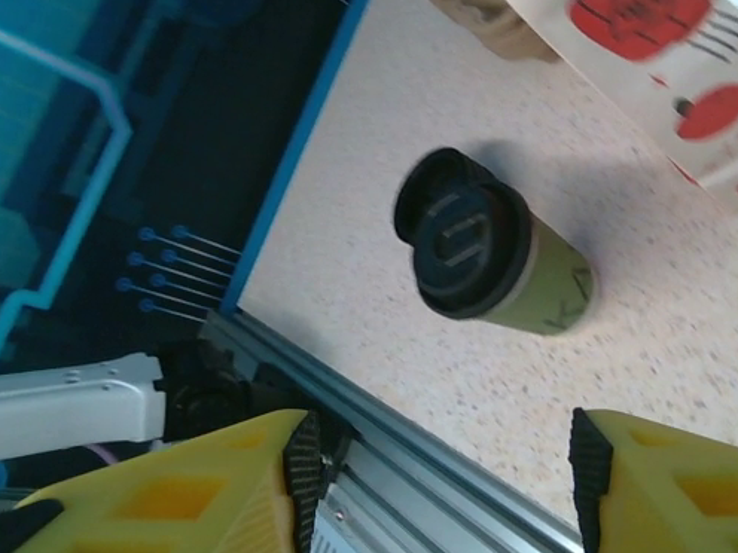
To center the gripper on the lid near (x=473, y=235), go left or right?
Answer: My answer: right.
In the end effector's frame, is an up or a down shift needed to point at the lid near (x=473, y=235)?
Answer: In the gripper's frame, pointing straight at the lid near (x=473, y=235) requires the gripper to move down.
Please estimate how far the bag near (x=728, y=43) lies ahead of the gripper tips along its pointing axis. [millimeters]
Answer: 181 mm in the pointing direction.
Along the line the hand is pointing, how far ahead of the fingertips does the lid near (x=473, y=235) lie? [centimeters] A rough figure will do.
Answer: 24 cm from the fingertips.
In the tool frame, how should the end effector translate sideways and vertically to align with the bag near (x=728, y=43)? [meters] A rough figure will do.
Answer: Move the gripper 0.12 m right and 0.03 m up.
